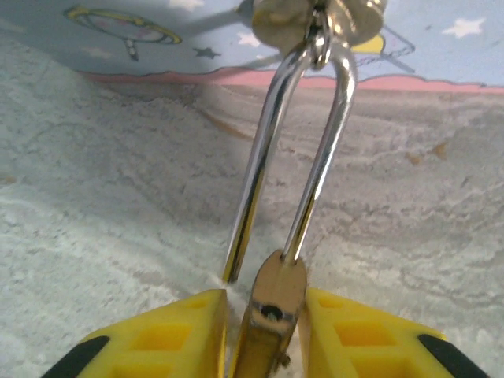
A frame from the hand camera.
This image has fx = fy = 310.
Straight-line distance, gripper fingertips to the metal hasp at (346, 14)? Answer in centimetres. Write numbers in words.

Eight centimetres

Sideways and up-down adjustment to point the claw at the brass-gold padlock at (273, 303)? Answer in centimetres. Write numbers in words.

Zero centimetres to the right / one centimetre up

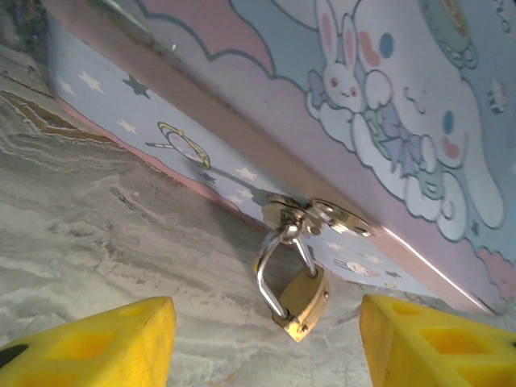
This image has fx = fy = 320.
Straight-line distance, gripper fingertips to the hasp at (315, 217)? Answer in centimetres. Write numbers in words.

Three centimetres

